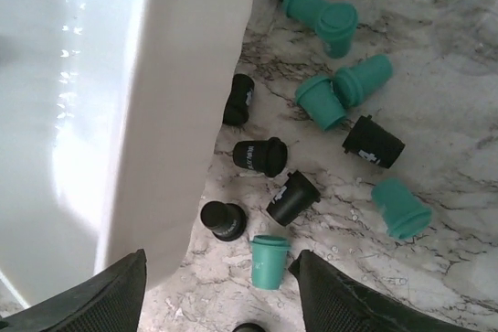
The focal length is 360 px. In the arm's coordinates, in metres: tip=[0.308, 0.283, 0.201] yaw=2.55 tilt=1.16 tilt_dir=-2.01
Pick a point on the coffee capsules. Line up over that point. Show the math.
Coffee capsules: pixel (269, 261)
Going straight down, the gripper lands at: (291, 288)
Error right in the image ≈ -0.013 m
Error up in the image ≈ 0.020 m
Image right, in the arm's axes = (cos(yaw), sin(yaw)) = (cos(2.55), sin(2.55)) = (-0.830, 0.558)
Image up, in the arm's axes = (-sin(yaw), cos(yaw)) = (-0.558, -0.830)
Move = error right * image right + error up * image up = -0.013 * (-0.830, 0.558) + 0.020 * (-0.558, -0.830) = (0.000, -0.024) m
New position = tip + move = (0.308, 0.283) + (0.000, -0.024) = (0.308, 0.259) m
Length of the move = sqrt(0.000^2 + (-0.024)^2) = 0.024 m
Lined up before moving (within 0.02 m)? 0.024 >= 0.02, so no
